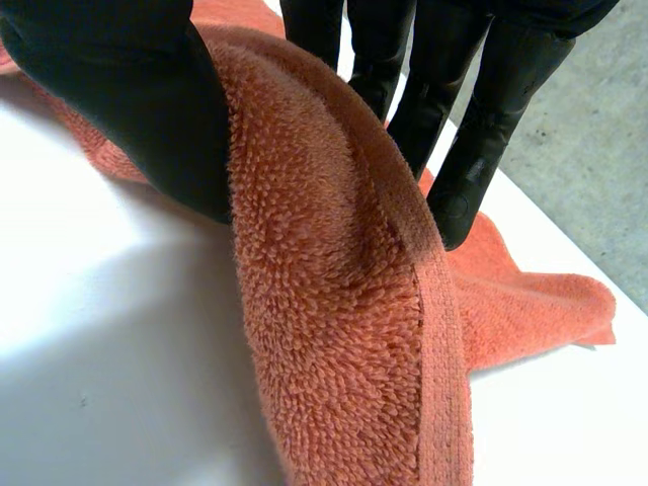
(1) Checking: how far is the spot at <250, 430> from my camera right now?
a. 0.633 m b. 0.142 m c. 0.299 m d. 0.067 m
Solution: b
(2) The spot at <569, 352> and the spot at <101, 302>: which one is nearer to the camera?
a. the spot at <101, 302> b. the spot at <569, 352>
Solution: a
(3) What is the distance between the camera and the spot at <584, 434>?
a. 0.255 m b. 0.095 m c. 0.058 m d. 0.155 m
Solution: a
(4) depth of the spot at <48, 289>
a. 0.098 m b. 0.138 m c. 0.194 m d. 0.273 m
Solution: b
(5) Say the depth of the spot at <72, 303>.
a. 0.285 m b. 0.139 m c. 0.586 m
Solution: b
